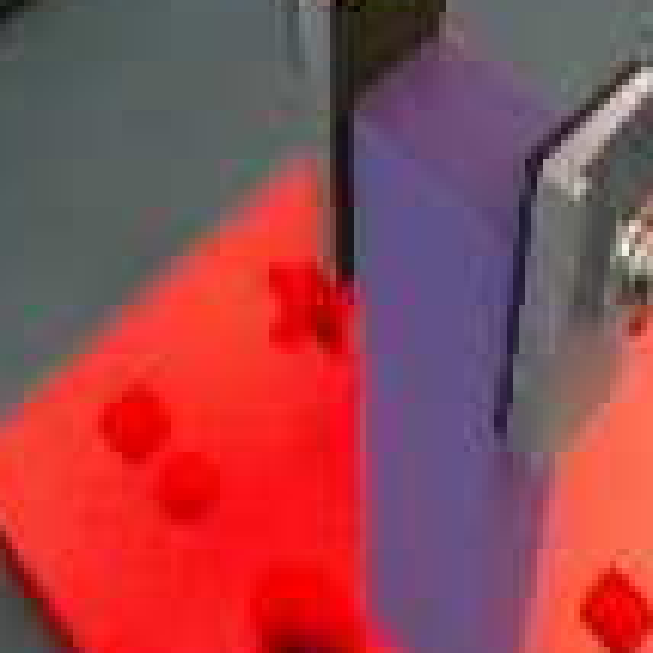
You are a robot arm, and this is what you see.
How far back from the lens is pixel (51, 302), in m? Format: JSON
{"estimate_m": 0.391}
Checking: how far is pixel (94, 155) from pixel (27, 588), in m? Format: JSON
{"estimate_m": 0.169}
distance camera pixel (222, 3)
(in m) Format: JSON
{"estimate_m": 0.479}
